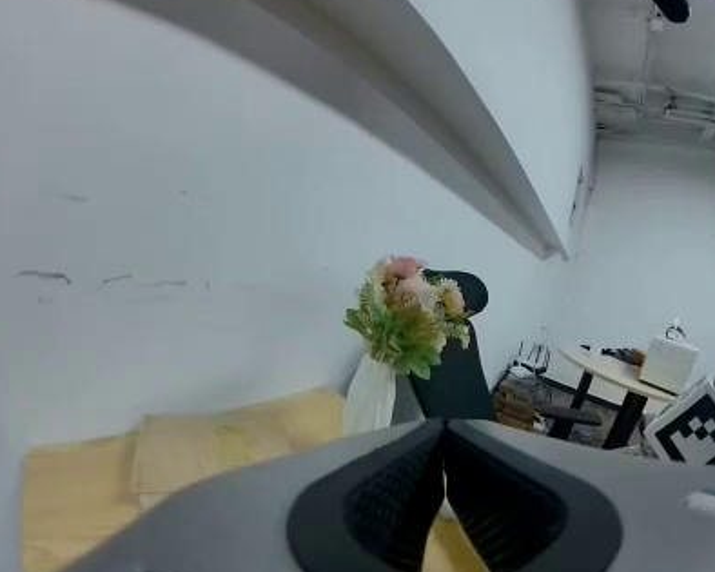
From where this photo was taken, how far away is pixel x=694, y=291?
152.9 centimeters

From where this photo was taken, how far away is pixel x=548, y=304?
264.5 centimeters

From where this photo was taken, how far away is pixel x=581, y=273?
248.7 centimeters

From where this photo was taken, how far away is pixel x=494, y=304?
140.0 centimeters

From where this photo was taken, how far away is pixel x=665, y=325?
175.7 centimeters

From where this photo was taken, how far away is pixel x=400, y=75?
53.9 centimeters

